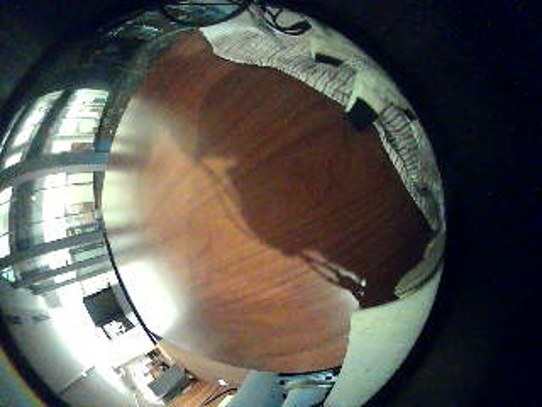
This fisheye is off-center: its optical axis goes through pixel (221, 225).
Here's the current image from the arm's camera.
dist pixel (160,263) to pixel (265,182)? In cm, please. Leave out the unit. 16.7
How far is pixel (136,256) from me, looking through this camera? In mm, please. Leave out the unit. 226
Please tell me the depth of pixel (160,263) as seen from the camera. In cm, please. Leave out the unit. 16.6
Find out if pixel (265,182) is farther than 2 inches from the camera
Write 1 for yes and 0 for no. 1
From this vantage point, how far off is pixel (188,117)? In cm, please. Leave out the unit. 9.8
